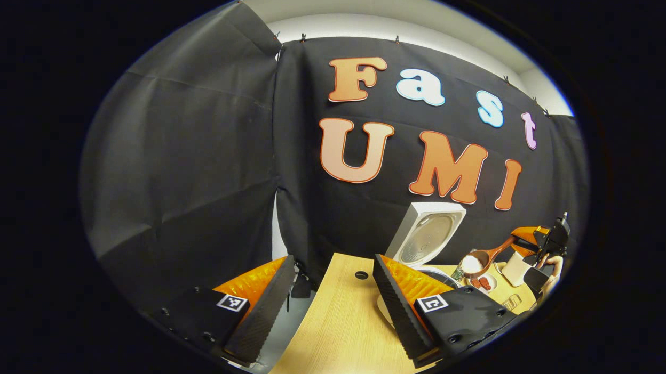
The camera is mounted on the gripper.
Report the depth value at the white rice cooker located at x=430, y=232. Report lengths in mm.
Around 405 mm.
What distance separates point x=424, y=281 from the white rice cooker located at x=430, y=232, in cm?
Best guess: 38.6 cm.
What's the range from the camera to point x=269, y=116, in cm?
Approximately 72.4 cm.
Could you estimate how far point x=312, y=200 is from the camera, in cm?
92.0 cm, roughly.
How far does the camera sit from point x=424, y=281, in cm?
Depth: 8.9 cm.
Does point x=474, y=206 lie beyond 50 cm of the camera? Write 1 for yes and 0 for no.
1
